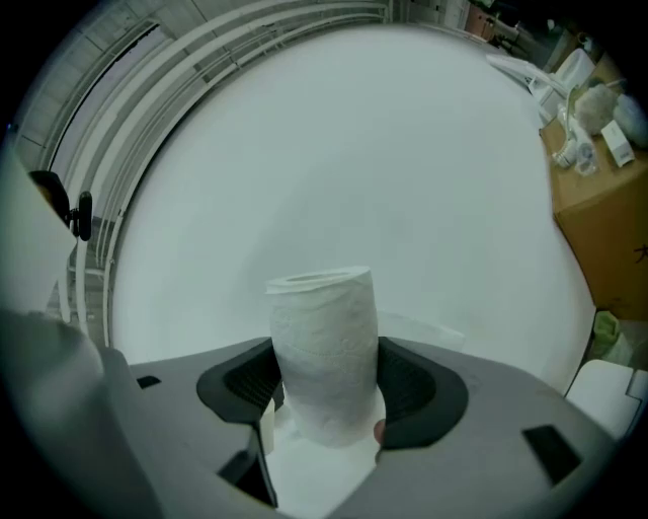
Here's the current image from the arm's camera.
Query: I'd like the distance from the camera to the full white toilet paper roll at pixel (325,345). [centimeters] Reply in plain English.
Result: I'd estimate 7.9 centimeters.
Query: Please determine how far apart the full white toilet paper roll at pixel (325,345) and point (439,275) are. [centimeters] Reply in plain English.
Result: Close to 25.8 centimeters.
Query: Which one is closer up, point (185,274) or point (435,358)? Reply in plain English.
Result: Point (435,358) is closer.
Query: Please report how much more distance separates the camera from point (239,168) than from point (439,275). [centimeters] Reply in plain English.
Result: My estimate is 13.0 centimeters.
Query: Estimate how far from the lens point (354,248) is. [centimeters] Reply in plain English.
Result: It's roughly 27.2 centimeters from the lens.
Query: Point (238,183) or point (433,283), which one's closer? Reply in plain English.
Result: Should be point (433,283).
Query: Find the real distance, not the image one, between point (239,168) and point (435,358). [centimeters] Reply in plain English.
Result: The distance is about 52.9 centimeters.
